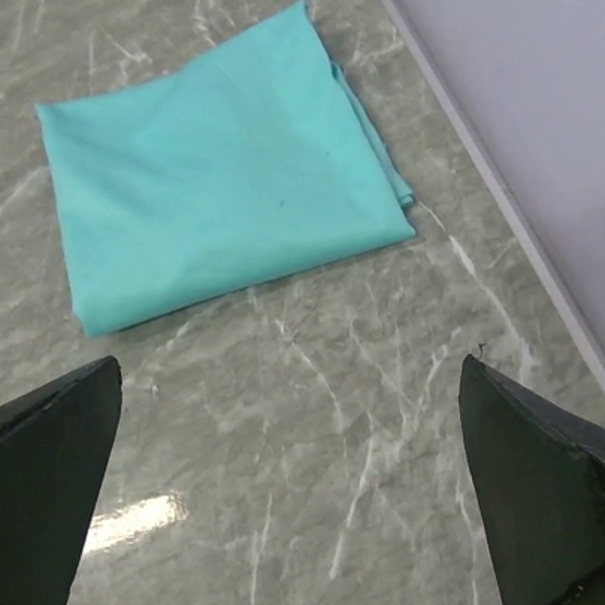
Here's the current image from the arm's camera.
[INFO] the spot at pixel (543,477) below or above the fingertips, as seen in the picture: below
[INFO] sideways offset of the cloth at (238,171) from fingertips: 4 cm left
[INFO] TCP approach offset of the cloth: 23 cm
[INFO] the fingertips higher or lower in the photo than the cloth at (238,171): lower
